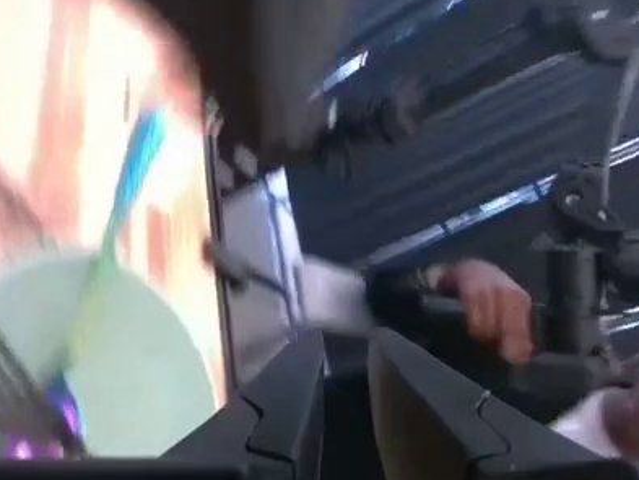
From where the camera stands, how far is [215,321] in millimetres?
444

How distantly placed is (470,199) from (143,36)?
6.128 ft

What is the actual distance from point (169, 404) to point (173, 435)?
1.7cm

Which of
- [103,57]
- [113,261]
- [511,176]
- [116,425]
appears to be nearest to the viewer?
[113,261]

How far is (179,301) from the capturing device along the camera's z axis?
1.358 ft

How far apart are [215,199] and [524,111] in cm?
199.6

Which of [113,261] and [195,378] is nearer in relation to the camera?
[113,261]

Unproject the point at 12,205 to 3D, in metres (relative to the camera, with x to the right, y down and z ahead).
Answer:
(-0.187, -0.021, 0.314)

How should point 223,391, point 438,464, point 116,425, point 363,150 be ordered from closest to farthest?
point 438,464, point 116,425, point 223,391, point 363,150

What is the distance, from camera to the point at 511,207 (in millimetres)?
2128

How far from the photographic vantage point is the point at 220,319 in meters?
0.45

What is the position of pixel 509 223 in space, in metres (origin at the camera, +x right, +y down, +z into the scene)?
(0.750, -0.062, 2.114)

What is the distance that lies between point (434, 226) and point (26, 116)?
2.02m

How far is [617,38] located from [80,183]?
593 mm

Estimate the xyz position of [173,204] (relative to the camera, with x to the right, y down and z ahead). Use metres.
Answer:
(-0.129, -0.031, 0.462)

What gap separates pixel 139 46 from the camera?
518 mm

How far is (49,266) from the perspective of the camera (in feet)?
0.78

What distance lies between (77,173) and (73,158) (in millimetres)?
13

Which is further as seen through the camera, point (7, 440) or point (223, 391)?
point (223, 391)

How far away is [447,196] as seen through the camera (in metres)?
2.27

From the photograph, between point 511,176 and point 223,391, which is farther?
point 511,176

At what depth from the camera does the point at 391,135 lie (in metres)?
0.77

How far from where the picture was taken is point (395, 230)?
2.32 m
